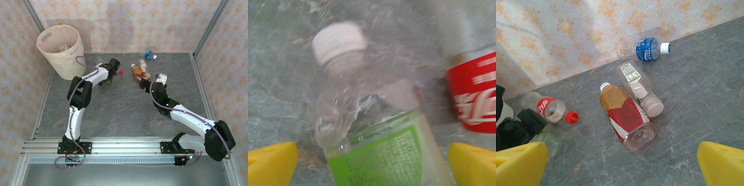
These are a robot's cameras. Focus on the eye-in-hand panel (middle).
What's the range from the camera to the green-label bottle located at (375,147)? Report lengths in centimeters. 6.5 cm
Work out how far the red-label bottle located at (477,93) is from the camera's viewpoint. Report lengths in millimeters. 77 mm
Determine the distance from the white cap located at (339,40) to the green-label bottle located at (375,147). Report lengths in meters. 0.058 m
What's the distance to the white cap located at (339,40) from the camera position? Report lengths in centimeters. 8.2 cm
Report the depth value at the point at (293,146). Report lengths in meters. 0.089 m
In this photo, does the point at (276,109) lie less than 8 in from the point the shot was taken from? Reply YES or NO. YES
